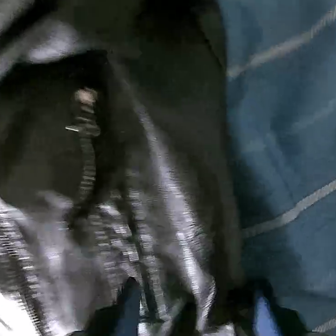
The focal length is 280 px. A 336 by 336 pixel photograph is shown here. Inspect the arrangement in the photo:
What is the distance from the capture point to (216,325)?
3.78 inches

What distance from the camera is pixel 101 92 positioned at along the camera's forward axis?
0.088m

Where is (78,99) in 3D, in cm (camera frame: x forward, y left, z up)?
(8.9, 3.0, 2.3)

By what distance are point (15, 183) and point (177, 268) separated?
0.222 feet

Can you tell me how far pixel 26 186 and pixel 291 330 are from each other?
0.102m

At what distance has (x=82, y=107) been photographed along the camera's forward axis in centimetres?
8.9

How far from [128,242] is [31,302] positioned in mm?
64

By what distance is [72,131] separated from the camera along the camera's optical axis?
0.091 m

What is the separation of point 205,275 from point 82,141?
0.205ft

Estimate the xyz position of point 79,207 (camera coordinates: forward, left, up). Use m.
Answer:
(0.096, 0.032, -0.013)

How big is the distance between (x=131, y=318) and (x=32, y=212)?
5.4cm

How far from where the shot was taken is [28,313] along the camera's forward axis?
0.112 meters

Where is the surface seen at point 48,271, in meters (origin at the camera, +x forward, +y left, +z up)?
(0.107, 0.052, -0.042)

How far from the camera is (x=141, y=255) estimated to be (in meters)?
0.097

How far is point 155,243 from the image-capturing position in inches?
3.74

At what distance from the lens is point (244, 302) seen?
9.6 centimetres

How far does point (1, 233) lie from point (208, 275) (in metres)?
0.090

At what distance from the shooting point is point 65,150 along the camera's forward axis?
92mm
